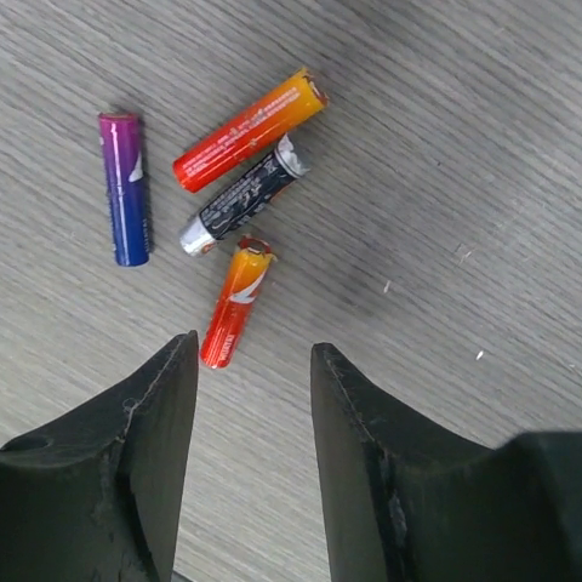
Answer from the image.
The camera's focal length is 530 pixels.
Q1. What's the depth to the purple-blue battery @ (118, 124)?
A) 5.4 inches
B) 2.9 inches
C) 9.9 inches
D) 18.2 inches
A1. A)

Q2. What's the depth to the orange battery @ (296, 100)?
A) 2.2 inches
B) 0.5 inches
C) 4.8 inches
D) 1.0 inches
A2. C)

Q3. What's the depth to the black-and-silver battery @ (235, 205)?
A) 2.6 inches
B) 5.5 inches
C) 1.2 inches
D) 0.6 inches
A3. B)

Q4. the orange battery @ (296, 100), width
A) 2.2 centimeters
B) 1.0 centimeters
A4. B)

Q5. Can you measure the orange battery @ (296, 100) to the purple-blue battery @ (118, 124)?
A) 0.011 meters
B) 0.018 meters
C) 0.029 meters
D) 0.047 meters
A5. D)

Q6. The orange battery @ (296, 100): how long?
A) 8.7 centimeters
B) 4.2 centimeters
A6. B)

